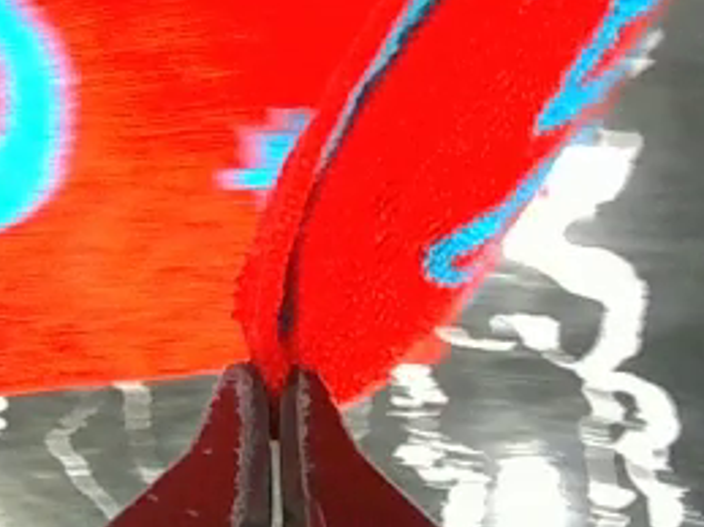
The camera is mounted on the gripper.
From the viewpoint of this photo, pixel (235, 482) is 10.1 centimetres away.
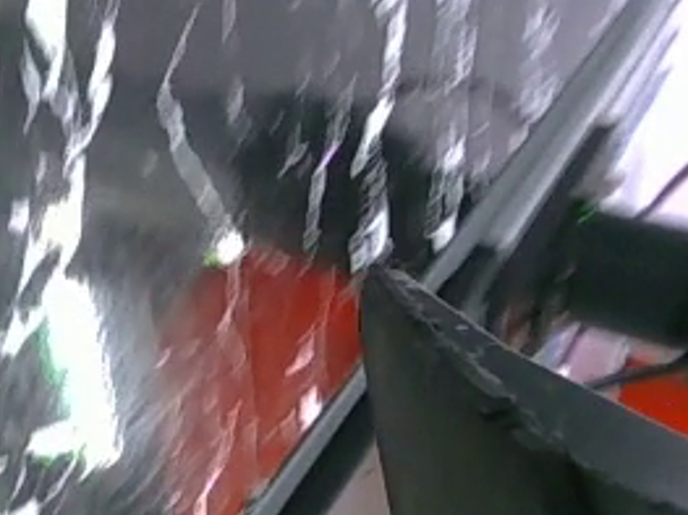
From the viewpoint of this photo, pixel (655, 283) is 49.0 centimetres away.
